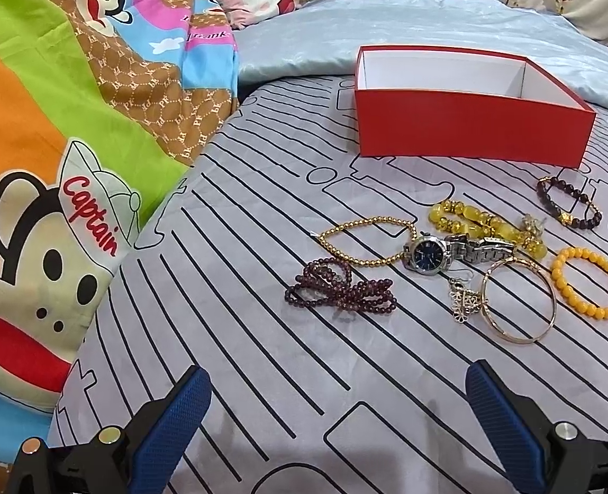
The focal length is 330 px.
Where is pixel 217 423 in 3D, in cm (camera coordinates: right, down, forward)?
(-4.8, 9.2, 15.0)

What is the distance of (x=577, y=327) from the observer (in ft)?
0.462

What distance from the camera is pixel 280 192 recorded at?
0.266m

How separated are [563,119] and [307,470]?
0.323 metres

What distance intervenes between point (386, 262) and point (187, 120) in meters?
0.391

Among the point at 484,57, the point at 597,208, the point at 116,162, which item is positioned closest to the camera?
the point at 597,208

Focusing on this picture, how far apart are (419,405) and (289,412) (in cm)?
6.6

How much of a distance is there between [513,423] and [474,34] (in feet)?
2.354

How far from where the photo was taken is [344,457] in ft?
0.422

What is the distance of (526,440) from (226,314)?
0.571ft

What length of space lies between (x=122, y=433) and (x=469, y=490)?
0.142 m

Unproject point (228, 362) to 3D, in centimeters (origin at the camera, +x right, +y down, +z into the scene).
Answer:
(-4.4, 6.5, 17.5)

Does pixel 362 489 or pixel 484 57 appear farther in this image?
pixel 484 57

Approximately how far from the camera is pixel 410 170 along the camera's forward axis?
0.260m

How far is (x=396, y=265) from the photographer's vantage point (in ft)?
0.657

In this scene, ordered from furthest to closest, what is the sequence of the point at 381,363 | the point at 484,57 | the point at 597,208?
the point at 484,57, the point at 597,208, the point at 381,363

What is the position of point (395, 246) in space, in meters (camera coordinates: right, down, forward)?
(0.060, -0.001, 0.209)

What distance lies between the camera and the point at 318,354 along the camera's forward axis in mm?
169

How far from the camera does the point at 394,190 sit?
24.6 centimetres

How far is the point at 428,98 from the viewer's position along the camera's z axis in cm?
22.6

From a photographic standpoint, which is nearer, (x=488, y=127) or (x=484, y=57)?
(x=488, y=127)

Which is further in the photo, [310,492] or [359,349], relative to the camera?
[359,349]

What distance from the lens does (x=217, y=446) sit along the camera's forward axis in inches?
5.56
